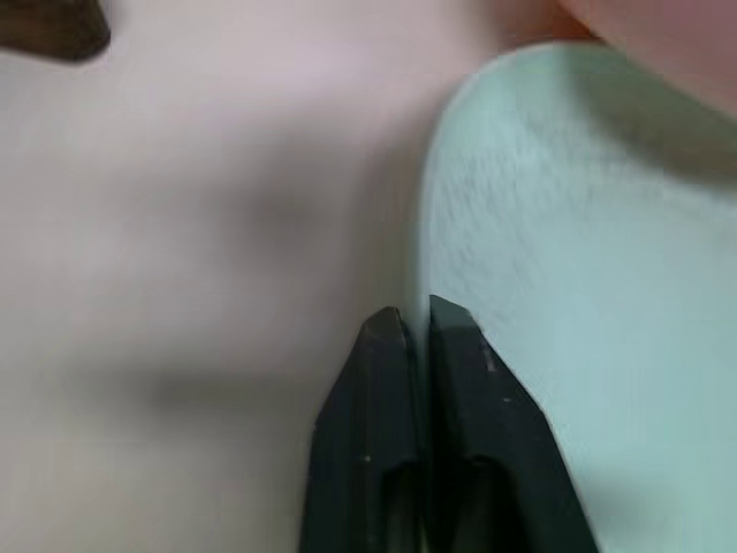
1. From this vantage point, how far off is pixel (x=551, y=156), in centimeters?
It's about 13.7 cm away.
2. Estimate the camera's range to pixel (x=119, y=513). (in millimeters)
I'd estimate 97 mm.
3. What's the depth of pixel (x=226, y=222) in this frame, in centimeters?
Depth: 12.7 cm.
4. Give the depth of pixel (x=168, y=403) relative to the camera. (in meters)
Somewhere near 0.107 m.
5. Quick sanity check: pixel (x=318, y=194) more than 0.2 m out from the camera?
No.
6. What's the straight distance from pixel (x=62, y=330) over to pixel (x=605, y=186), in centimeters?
Roughly 15.9 cm.
